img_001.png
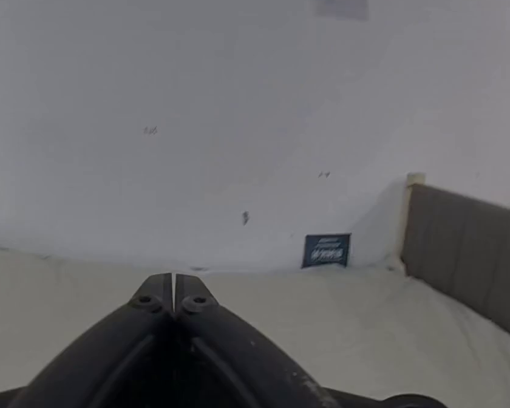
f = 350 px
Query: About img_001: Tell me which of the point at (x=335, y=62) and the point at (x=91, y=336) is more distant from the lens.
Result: The point at (x=335, y=62).
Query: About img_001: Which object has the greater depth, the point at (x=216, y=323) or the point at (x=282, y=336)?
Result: The point at (x=282, y=336).
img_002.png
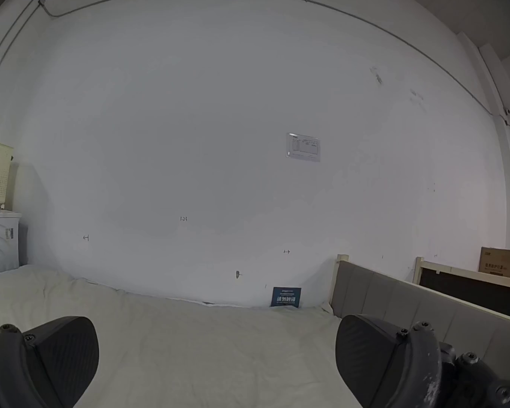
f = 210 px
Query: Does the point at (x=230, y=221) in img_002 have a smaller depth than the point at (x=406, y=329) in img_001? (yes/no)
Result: No.
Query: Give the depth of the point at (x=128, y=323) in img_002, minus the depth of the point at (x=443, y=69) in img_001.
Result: -55.7 cm.
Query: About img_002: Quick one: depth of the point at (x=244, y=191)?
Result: 120.4 cm.
